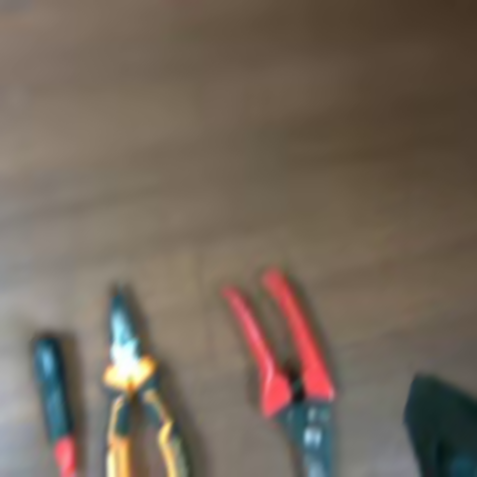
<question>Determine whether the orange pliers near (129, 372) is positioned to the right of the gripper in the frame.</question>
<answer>no</answer>
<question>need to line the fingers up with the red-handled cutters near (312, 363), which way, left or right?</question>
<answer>The red-handled cutters near (312, 363) lies to the gripper's right.</answer>
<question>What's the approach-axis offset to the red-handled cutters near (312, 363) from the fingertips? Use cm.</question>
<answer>Looking down the gripper's axis, the fingertips are behind the red-handled cutters near (312, 363) by 17.0 cm.</answer>
